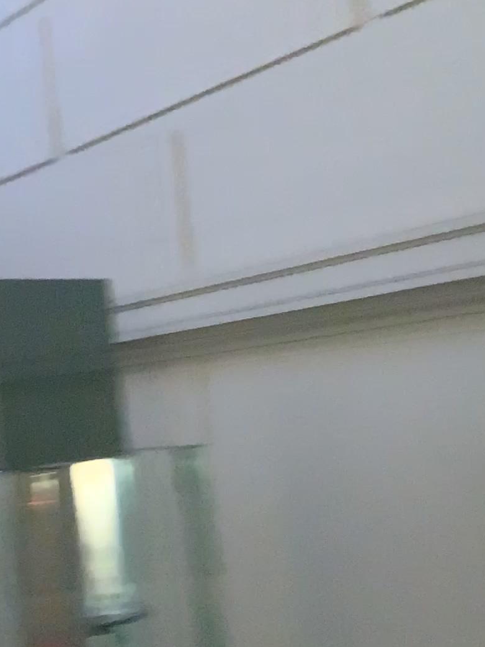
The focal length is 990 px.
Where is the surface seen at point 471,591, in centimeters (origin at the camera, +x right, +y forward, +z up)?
(39, 172, -46)

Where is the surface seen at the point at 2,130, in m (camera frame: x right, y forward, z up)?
(-0.63, 2.61, 0.51)

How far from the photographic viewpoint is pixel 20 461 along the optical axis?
1976mm

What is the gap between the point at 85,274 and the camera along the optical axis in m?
2.29

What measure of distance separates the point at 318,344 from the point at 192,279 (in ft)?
0.98

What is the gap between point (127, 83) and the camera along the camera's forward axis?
228 cm

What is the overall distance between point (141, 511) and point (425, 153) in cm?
95

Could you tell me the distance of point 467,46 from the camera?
172 cm

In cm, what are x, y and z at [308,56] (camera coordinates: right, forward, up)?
(13, 197, 51)

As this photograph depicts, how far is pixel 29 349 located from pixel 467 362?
75 cm

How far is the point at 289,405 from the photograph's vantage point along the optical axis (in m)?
1.97

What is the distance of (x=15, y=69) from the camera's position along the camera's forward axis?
2583mm

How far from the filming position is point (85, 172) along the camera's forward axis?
7.77 ft

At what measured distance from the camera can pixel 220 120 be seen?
7.08ft

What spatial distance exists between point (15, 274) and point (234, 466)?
83 centimetres

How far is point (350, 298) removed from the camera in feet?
5.88
